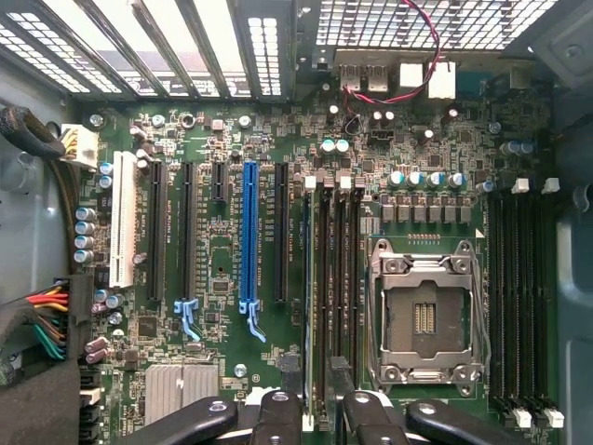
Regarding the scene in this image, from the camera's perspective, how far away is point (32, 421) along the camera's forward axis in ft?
0.575

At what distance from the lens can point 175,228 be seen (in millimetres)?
246

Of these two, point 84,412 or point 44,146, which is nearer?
point 44,146

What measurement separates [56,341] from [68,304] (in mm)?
21

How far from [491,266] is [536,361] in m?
0.069

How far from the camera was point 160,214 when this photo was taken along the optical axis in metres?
0.238

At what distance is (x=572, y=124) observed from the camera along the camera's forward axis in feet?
0.770

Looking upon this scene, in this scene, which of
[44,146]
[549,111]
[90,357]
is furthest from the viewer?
[549,111]

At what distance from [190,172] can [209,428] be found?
0.177m

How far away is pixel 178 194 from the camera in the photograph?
0.809 feet

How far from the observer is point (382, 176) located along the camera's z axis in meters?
0.250

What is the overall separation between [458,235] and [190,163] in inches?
7.31

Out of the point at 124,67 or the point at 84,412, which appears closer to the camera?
the point at 124,67

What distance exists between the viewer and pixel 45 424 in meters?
0.184

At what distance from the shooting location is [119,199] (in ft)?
0.764

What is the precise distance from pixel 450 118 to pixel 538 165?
72 millimetres

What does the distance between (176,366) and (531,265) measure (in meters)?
0.245

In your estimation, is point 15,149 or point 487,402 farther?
point 487,402

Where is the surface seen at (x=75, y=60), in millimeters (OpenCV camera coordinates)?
(-118, -87, 195)

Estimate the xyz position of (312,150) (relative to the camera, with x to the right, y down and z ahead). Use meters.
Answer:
(0.011, -0.049, 0.250)

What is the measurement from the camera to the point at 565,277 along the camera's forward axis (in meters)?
0.244

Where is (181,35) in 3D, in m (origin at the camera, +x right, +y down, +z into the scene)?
(-0.054, -0.088, 0.172)

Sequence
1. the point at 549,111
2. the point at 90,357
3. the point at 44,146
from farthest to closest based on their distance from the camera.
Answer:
the point at 549,111, the point at 90,357, the point at 44,146
